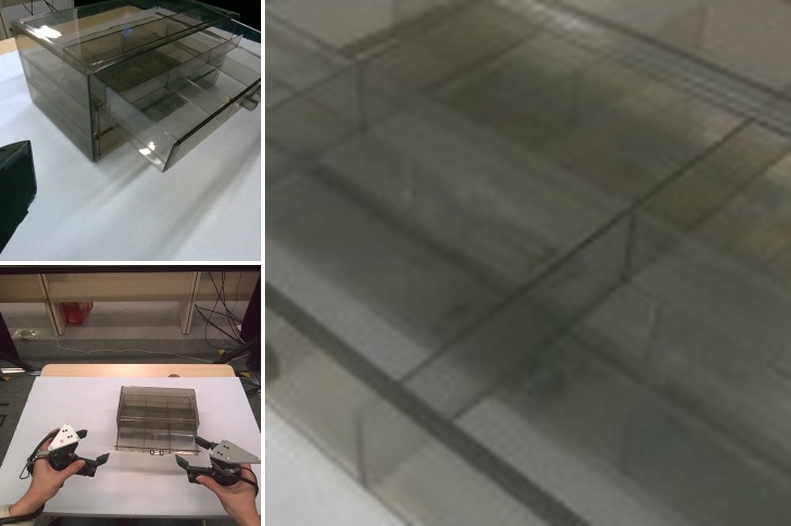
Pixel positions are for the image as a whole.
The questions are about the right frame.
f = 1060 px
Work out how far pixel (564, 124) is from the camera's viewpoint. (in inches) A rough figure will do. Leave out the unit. 9
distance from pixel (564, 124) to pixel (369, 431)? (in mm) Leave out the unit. 91
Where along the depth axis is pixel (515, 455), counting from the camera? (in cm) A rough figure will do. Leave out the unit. 26
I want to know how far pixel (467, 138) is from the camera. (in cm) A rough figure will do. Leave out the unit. 24
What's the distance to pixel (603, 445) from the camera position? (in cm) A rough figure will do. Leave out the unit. 25
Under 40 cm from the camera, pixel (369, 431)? Yep
